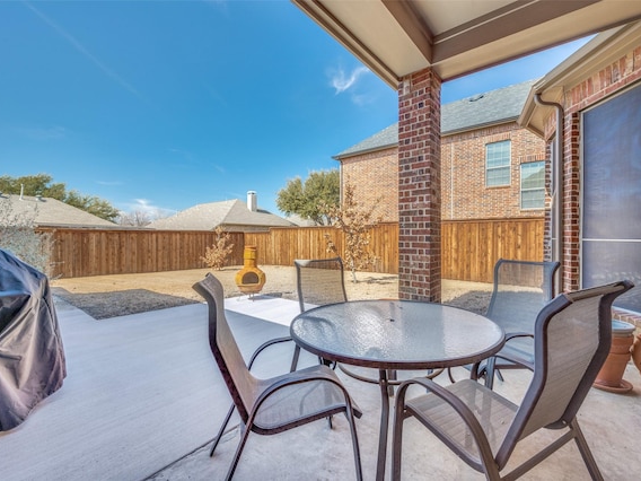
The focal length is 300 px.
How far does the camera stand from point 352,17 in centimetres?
260

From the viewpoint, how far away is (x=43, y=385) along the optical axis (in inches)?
92.6

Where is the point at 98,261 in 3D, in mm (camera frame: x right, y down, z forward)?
(-7554, 713, 10734)

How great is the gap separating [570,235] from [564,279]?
23.8 inches

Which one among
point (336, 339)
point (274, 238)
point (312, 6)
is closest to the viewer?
point (336, 339)

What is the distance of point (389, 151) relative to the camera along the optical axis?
1348 cm

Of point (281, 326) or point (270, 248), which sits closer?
point (281, 326)

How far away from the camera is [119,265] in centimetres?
1113

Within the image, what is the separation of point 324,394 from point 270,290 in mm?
5873

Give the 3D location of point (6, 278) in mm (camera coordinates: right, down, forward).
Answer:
(-2285, 275, 2323)

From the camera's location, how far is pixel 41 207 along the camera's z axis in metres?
15.2

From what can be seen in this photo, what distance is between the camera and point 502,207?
10.7m

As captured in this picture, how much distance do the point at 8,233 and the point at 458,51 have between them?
7926 millimetres

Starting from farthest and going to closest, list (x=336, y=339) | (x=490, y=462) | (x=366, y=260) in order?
(x=366, y=260) → (x=336, y=339) → (x=490, y=462)

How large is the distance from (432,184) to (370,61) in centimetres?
147

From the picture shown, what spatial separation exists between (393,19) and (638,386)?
12.2 ft

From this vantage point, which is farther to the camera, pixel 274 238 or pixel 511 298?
pixel 274 238

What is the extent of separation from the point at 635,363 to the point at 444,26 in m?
3.46

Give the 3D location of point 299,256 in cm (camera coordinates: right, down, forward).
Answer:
(-84, 69, 1277)

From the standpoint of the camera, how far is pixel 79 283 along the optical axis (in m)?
8.93

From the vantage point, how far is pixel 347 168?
15.2 metres

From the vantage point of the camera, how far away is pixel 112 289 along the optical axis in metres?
7.85

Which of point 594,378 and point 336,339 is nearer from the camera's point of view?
point 594,378
